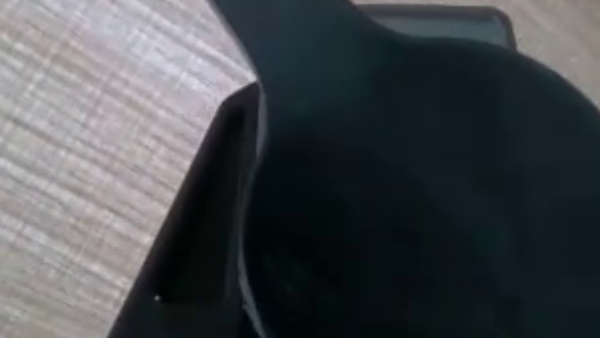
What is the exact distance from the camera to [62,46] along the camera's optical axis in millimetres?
174

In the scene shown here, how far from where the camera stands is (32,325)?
0.171 m

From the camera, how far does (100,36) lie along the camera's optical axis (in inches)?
6.97

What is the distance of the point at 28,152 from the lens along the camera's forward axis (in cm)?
17.2

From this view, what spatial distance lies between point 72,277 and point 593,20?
0.606 ft

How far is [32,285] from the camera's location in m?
0.171

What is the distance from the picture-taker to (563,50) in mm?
214

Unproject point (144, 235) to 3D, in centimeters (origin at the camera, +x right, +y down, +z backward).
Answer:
(-4.2, 1.8, -17.8)

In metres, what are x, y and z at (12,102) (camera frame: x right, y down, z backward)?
(-0.076, -0.018, -0.171)

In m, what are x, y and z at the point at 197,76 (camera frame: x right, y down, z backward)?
(-0.029, -0.027, -0.183)

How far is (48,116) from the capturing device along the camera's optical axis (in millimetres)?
173

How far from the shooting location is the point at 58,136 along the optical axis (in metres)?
0.174

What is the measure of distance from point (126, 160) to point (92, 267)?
0.030m

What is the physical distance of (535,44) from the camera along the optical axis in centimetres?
21.1
